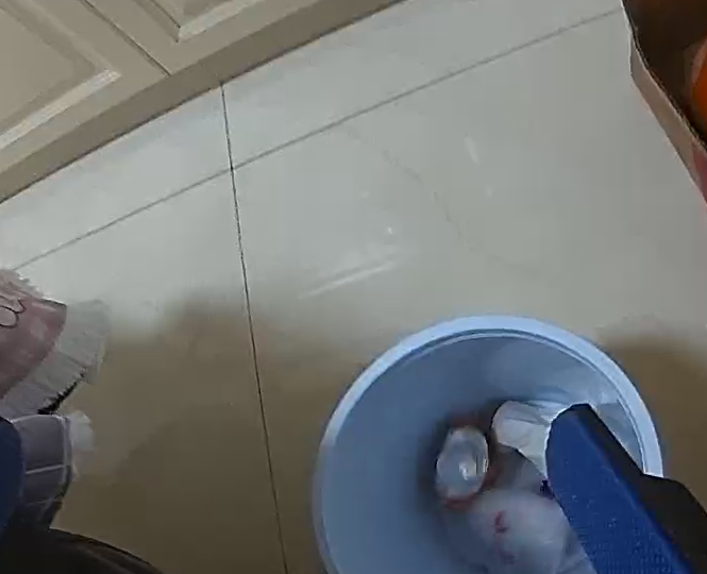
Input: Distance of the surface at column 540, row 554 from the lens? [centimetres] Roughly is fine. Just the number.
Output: 59
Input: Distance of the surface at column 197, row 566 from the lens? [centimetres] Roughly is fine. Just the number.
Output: 77
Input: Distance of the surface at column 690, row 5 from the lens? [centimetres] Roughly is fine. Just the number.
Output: 62
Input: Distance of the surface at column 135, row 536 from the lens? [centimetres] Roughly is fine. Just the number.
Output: 81
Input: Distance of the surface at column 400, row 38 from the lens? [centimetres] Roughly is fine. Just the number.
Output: 89
